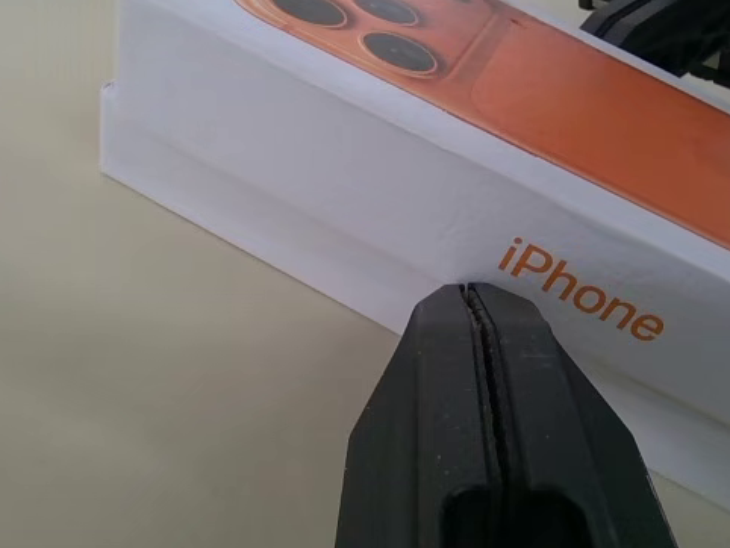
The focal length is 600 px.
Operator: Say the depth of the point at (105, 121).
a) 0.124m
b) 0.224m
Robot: a
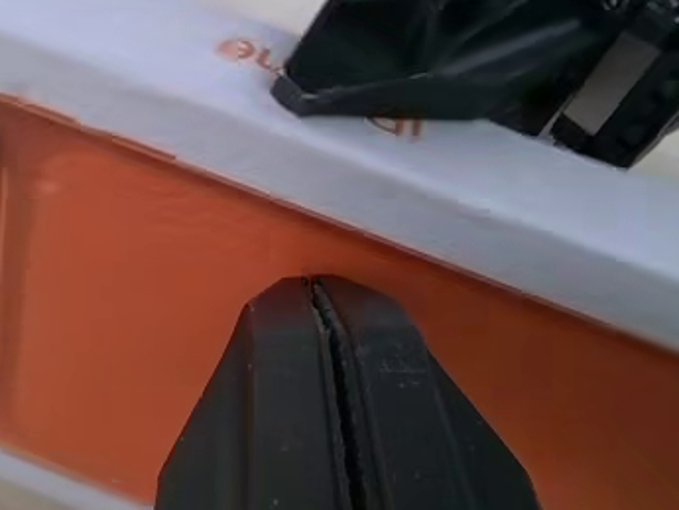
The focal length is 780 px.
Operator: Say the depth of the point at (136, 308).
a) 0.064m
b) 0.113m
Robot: b
